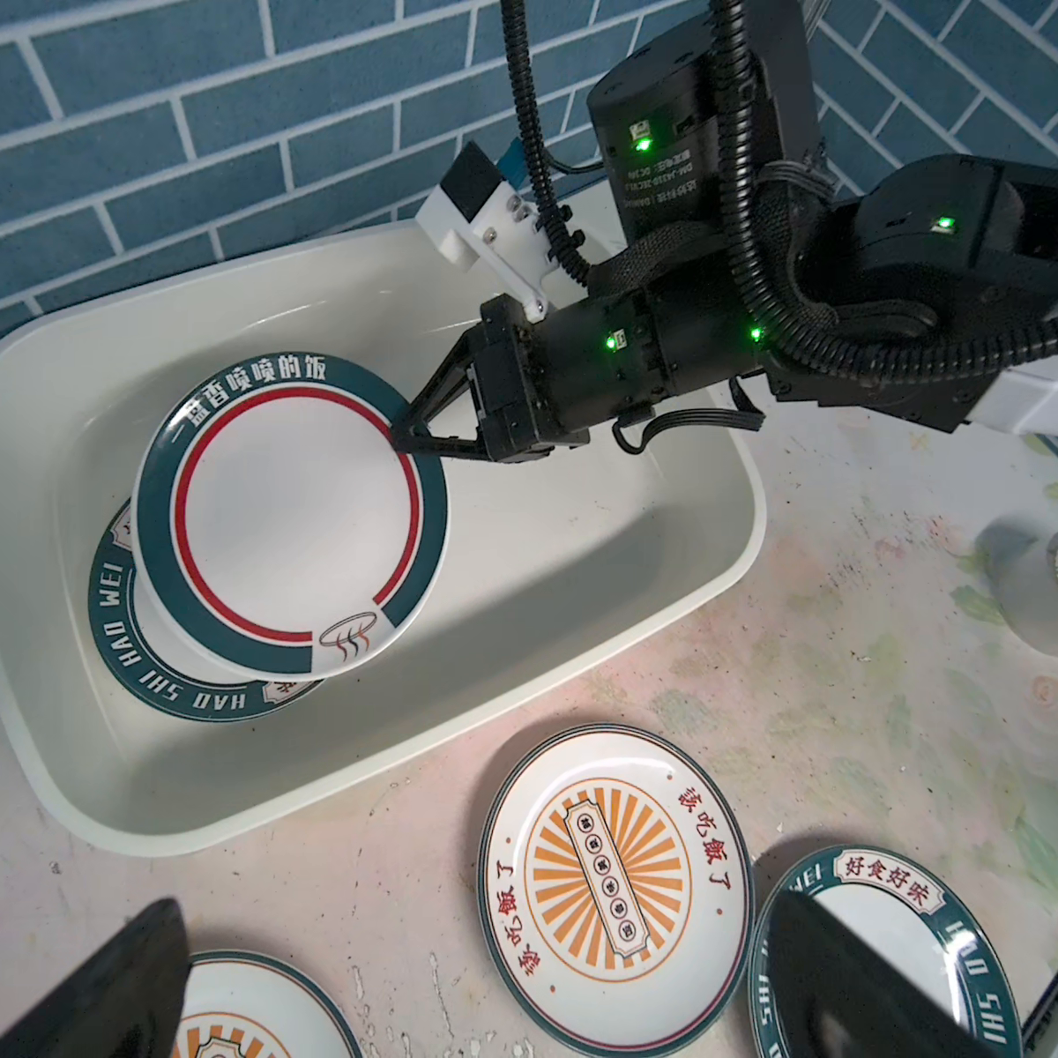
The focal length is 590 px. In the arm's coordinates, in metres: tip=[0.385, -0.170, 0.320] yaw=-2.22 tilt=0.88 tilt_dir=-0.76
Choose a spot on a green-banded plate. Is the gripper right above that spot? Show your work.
Green-banded plate: pixel (129, 632)
Going straight down, the gripper lands at: (401, 869)
Error right in the picture ≈ -0.182 m
Error up in the picture ≈ 0.132 m
Picture right, in the arm's axes = (cos(yaw), sin(yaw)) = (cos(-2.22), sin(-2.22)) = (-0.605, -0.797)
Picture up, in the arm's axes = (-sin(yaw), cos(yaw)) = (0.797, -0.605)
Move = error right × picture right + error up × picture up = -0.182 × (-0.605, -0.797) + 0.132 × (0.797, -0.605) = (0.215, 0.065) m
Goal = tip + move = (0.385, -0.170) + (0.215, 0.065) = (0.600, -0.105) m
Distance to move = √(0.215² + 0.065²) = 0.225 m
Lined up (within 0.02 m)? 0.225 ≥ 0.02, so no
